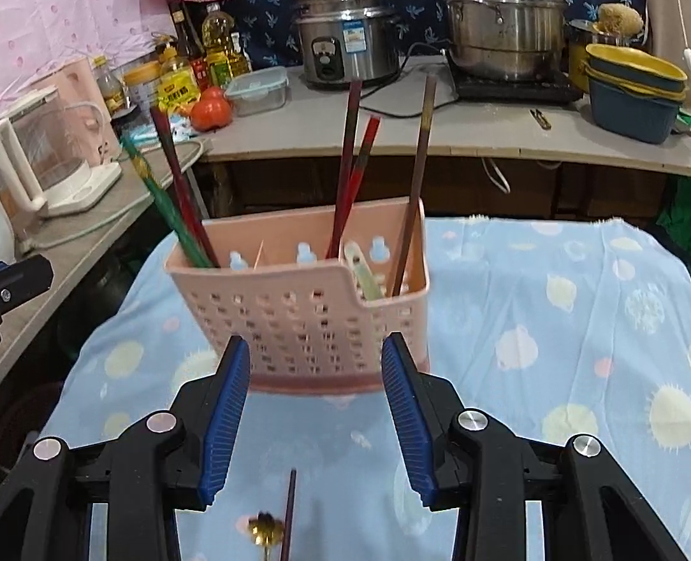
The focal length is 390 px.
**Question:** Which lies at the greater depth: the surface at 610,266 or the surface at 17,6?
**Answer:** surface at 17,6

**Question:** Which lies at the greater depth: the surface at 603,92 or the surface at 633,208?
**Answer:** surface at 633,208

**Question:** Which lies at the greater depth: the surface at 504,201 or the surface at 589,535?
**Answer:** surface at 504,201

**Question:** Find the depth of the surface at 44,270. (in cm)
**Answer:** 14.9

**Question:** How far is the surface at 17,6 from the surface at 44,270? (in cm)
**Answer:** 86.6

**Question:** Estimate the distance that separates the surface at 633,208 and the surface at 603,92. (in cm)
**Answer:** 28.2

